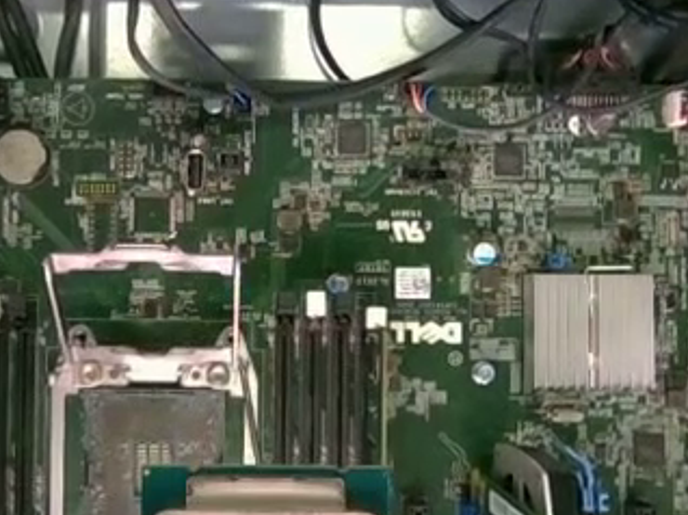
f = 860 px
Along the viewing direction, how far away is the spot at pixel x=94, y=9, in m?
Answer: 0.322 m.
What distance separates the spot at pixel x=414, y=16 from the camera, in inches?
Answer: 13.4 in.
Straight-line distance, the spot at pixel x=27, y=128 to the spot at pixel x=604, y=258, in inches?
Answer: 8.6 in.
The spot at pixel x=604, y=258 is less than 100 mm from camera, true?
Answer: No.
